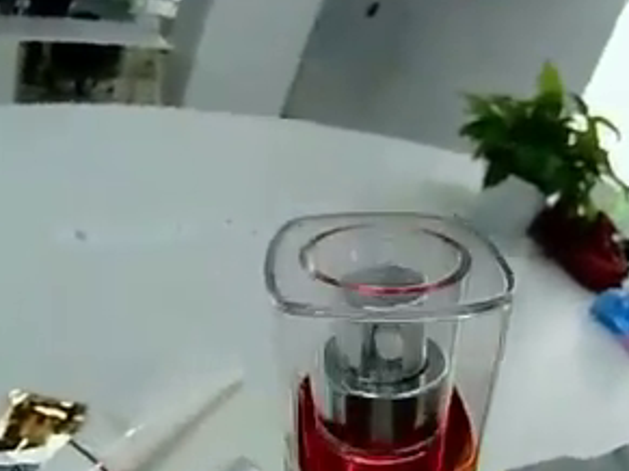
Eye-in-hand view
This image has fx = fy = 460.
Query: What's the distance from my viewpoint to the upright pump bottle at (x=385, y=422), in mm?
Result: about 73 mm
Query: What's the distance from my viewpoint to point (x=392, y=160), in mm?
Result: about 1179 mm
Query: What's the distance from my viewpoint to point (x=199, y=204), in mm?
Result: about 624 mm
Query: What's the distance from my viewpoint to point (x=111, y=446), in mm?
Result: about 240 mm
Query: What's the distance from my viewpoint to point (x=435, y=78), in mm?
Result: about 2681 mm
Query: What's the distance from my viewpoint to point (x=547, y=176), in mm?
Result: about 786 mm
